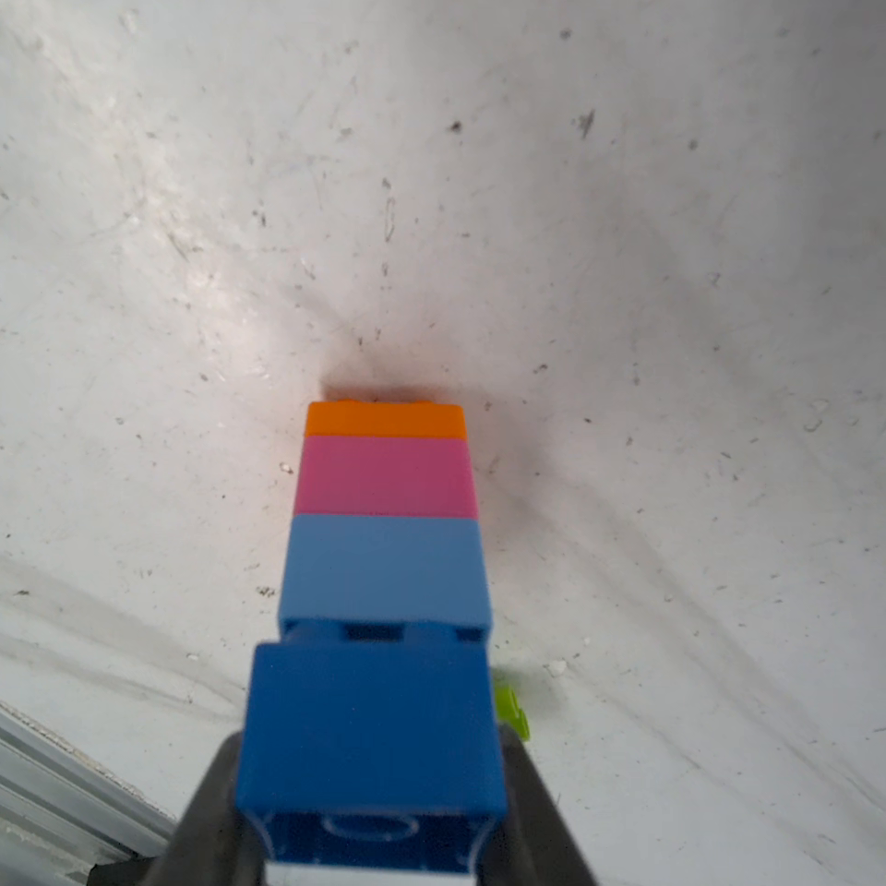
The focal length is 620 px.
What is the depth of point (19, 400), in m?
0.130
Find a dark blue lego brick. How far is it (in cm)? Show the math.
Location: (367, 778)
Opposite edges: (244, 737), (499, 752)
Size in pixels = sqrt((499 - 244)^2 + (752 - 737)^2) = 255 px
Physical size: about 3.0 cm
Distance from the camera = focal length * physical size / size in pixels = 620 * 3.0 / 255 = 7.3 cm
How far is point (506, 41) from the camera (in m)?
0.089
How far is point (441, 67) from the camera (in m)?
0.091
